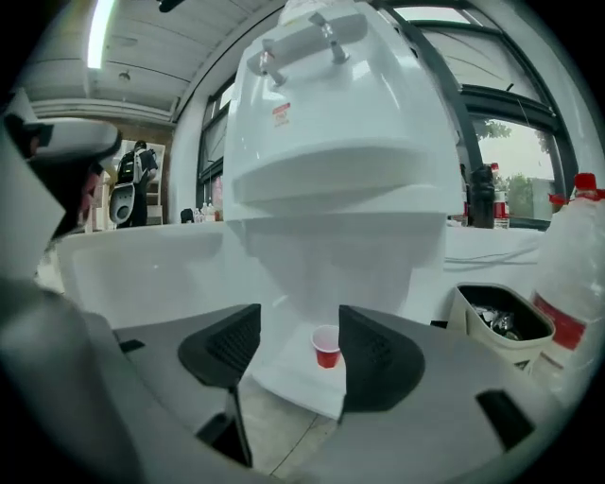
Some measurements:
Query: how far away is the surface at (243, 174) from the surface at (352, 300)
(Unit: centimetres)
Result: 38.2 cm.
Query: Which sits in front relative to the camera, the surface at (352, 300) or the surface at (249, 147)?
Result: The surface at (249, 147).
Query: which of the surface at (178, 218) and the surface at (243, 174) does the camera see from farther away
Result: The surface at (178, 218).
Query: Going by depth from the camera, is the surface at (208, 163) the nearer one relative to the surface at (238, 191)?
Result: No.
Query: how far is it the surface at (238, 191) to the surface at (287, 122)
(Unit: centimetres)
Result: 12.6 cm.
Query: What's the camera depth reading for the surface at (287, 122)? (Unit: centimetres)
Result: 17.3 cm.
